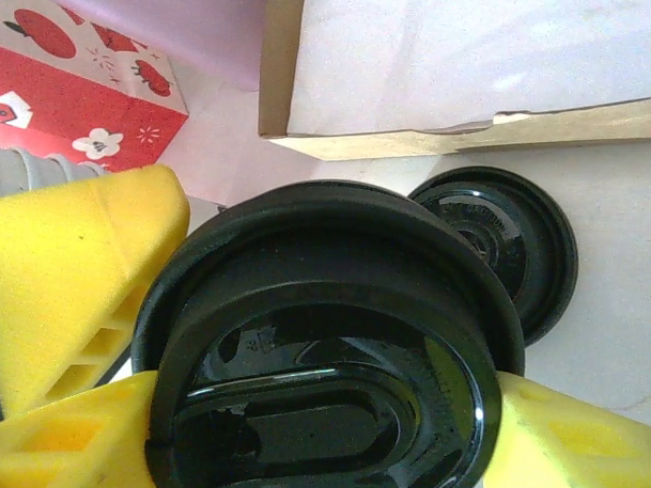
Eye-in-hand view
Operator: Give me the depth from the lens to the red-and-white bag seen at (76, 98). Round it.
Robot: 30 centimeters or so.
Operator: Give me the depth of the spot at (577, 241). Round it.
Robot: 17 centimeters or so.
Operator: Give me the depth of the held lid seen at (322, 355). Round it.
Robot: 8 centimeters or so.
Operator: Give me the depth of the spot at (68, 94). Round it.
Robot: 29 centimeters or so.
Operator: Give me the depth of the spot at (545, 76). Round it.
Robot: 15 centimeters or so.
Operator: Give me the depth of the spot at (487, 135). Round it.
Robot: 16 centimeters or so.
